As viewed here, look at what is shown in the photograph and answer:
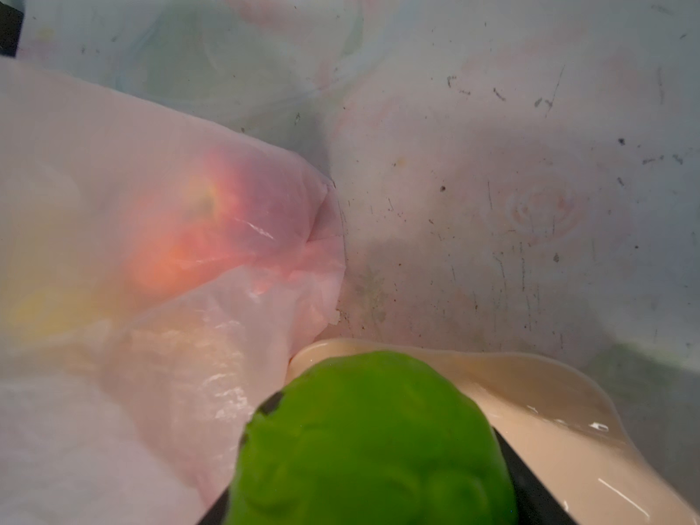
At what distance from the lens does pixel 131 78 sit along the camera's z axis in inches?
11.44

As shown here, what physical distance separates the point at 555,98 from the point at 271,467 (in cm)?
21.1

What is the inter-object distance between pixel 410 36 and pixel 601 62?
113 mm

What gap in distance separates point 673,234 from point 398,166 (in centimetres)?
15.2

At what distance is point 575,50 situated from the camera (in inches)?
6.34

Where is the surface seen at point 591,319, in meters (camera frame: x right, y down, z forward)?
(0.131, 0.029, 0.147)

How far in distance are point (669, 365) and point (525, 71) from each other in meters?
0.169

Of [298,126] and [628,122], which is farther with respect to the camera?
[298,126]

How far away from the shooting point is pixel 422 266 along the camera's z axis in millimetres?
182

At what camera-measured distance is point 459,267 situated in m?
0.175

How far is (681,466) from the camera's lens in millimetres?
128

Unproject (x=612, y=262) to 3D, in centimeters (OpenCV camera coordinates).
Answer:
(14.1, 0.0, 14.6)

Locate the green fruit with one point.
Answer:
[374, 445]

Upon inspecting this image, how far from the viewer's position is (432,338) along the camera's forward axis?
0.177 meters

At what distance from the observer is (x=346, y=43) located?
213 millimetres

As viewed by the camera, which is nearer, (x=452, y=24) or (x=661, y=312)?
(x=661, y=312)

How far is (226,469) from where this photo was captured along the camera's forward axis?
11.5 cm
